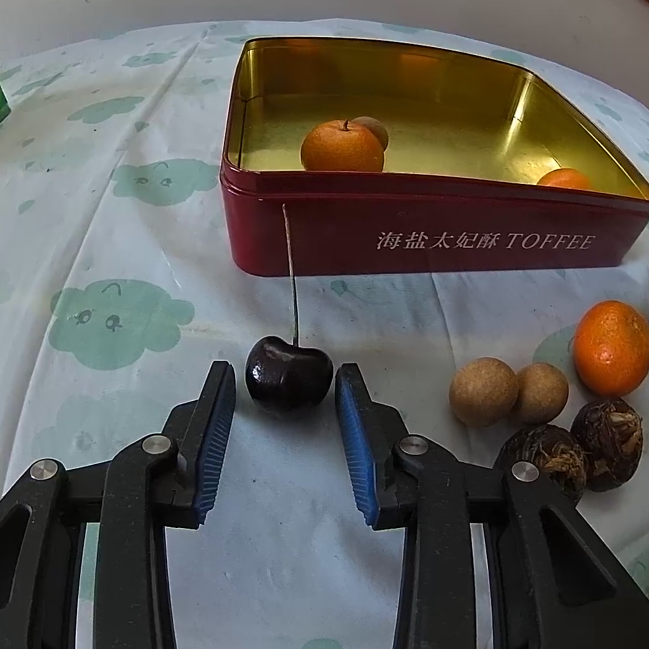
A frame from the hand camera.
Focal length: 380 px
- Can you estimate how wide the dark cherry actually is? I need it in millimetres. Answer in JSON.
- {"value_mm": 27}
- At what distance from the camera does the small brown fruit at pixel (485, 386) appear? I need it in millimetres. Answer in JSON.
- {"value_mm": 105}
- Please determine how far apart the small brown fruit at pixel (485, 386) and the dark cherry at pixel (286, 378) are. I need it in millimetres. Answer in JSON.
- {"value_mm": 64}
